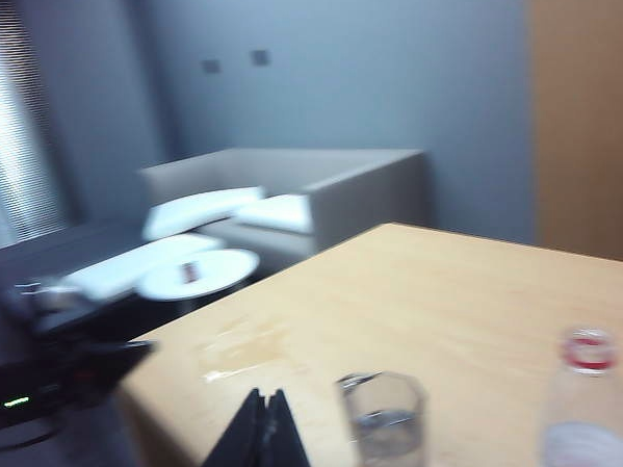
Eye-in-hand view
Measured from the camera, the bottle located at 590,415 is thirty-one centimetres away.
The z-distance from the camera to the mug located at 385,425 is forty-five centimetres.
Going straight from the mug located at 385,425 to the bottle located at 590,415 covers nineteen centimetres.
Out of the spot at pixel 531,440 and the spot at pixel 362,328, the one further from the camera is the spot at pixel 362,328.
